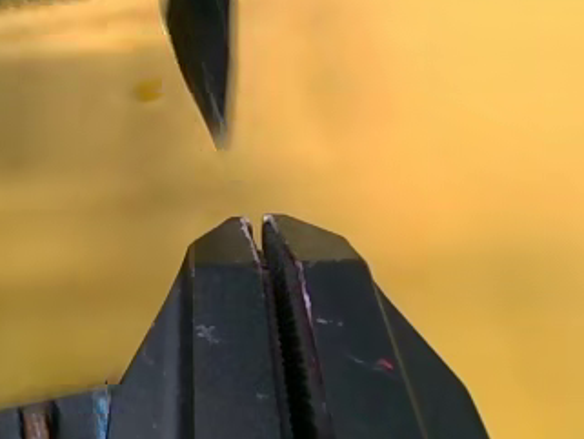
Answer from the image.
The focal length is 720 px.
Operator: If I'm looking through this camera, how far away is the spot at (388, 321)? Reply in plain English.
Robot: Approximately 75 mm.
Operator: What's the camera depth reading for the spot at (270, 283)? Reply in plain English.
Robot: Estimated at 81 mm.
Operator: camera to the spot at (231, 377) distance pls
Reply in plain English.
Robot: 64 mm or so.
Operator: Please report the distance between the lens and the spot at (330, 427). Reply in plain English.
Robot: The spot at (330, 427) sits about 63 mm away.
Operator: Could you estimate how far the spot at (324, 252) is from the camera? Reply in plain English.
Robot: About 81 mm from the camera.
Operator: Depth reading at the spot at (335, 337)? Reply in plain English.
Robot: 70 mm or so.
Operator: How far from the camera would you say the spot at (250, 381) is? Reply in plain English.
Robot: Roughly 64 mm from the viewpoint.
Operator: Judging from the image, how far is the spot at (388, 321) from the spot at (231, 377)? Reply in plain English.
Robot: That's roughly 19 mm.
